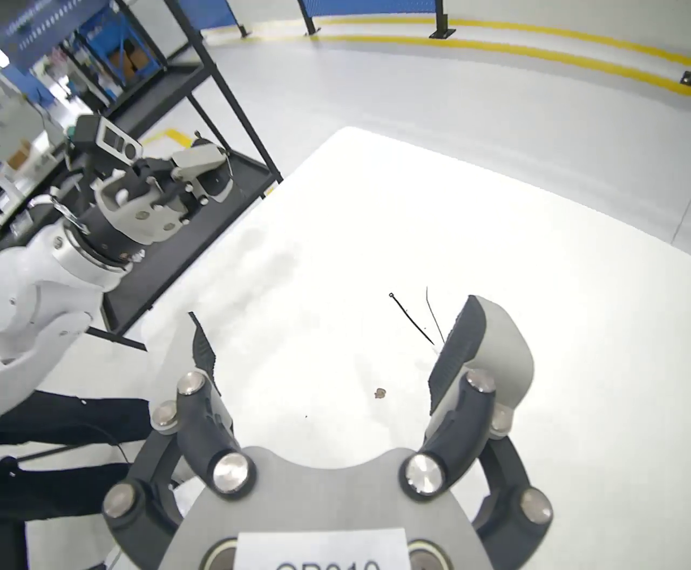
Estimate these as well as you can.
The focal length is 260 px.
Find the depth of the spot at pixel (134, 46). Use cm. roughly 203.5 cm
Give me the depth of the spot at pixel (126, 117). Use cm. roughly 63.2 cm
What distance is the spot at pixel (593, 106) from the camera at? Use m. roughly 1.082 m
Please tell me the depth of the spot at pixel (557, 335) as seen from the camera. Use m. roughly 0.269 m
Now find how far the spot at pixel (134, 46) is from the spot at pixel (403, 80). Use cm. roughly 229.4 cm
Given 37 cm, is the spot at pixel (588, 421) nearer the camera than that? yes
